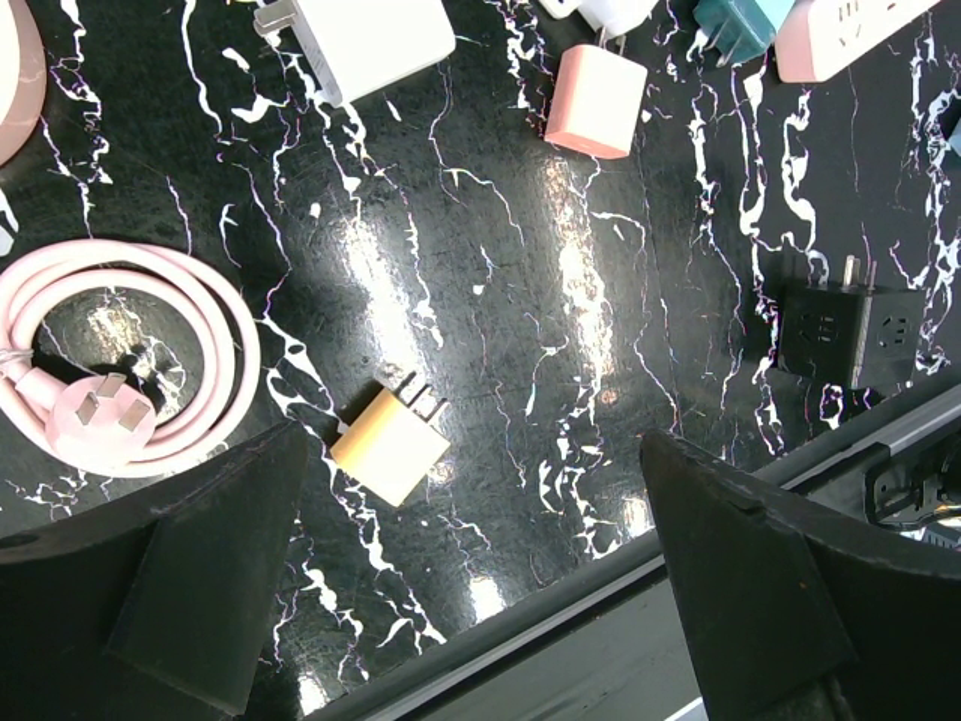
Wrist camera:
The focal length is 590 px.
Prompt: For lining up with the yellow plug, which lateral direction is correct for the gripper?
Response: left

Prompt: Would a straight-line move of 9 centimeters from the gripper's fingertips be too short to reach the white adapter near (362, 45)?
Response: yes

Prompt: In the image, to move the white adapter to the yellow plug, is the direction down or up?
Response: down

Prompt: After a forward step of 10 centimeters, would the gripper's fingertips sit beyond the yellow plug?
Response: yes

